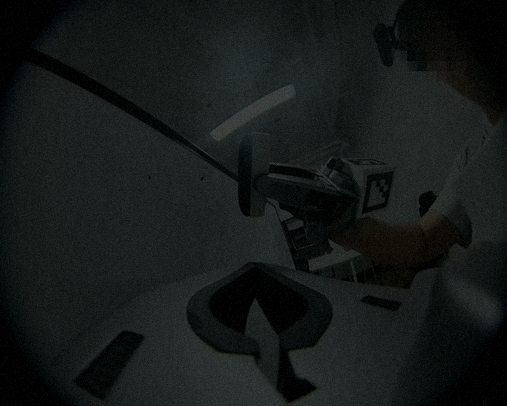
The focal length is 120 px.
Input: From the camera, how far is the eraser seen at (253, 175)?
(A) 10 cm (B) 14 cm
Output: B
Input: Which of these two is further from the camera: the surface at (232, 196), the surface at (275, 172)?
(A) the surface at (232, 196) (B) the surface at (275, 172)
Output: A
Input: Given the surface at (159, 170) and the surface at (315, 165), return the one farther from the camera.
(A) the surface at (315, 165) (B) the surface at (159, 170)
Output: A
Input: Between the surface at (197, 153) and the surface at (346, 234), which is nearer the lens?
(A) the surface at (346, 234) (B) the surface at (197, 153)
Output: A
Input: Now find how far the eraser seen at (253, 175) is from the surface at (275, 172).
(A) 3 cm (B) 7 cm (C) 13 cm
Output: B
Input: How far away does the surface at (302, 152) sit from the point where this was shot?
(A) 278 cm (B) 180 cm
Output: A
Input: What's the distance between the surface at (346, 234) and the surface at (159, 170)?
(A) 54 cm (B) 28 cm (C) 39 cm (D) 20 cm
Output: B
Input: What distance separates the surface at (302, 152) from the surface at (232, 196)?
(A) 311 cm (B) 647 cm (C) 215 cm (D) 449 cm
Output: A
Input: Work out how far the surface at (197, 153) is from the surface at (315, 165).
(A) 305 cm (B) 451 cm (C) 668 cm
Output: A
